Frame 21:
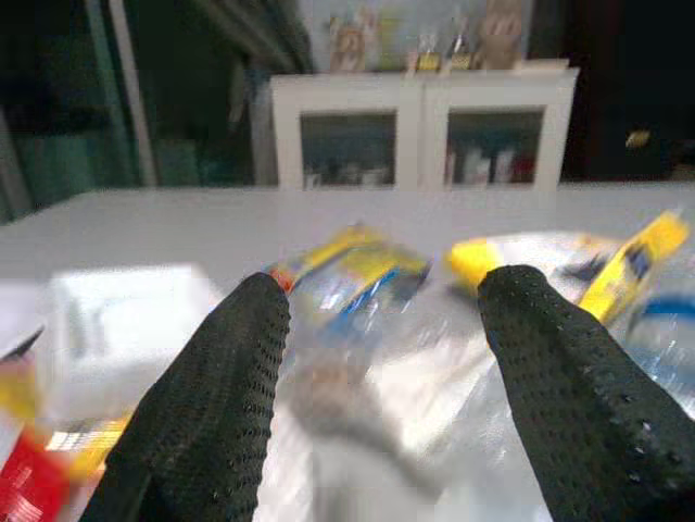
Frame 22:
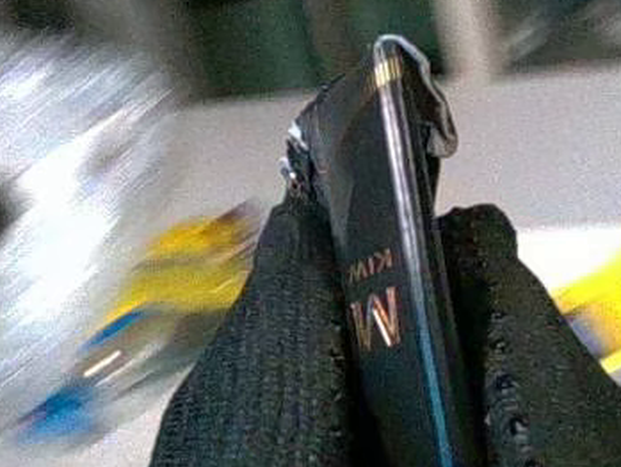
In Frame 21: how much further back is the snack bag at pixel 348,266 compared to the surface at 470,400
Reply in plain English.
I'd say 13.9 cm.
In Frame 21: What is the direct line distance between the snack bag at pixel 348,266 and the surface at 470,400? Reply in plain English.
approx 15.8 cm
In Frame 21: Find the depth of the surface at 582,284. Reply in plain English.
33.5 cm or so.
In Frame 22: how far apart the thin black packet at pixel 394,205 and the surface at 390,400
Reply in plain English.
The distance is about 1.8 cm.
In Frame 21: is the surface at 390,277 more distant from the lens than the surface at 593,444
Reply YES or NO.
YES
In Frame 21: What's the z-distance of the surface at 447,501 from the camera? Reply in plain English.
Estimated at 15.8 cm.
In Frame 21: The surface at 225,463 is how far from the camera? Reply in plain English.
6.3 cm, roughly.
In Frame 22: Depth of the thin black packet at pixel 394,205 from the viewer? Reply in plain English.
The depth is 6.8 cm.
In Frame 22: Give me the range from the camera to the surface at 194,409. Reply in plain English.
Looks like 6.4 cm.
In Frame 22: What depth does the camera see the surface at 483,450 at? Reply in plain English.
The surface at 483,450 sits about 6.2 cm away.
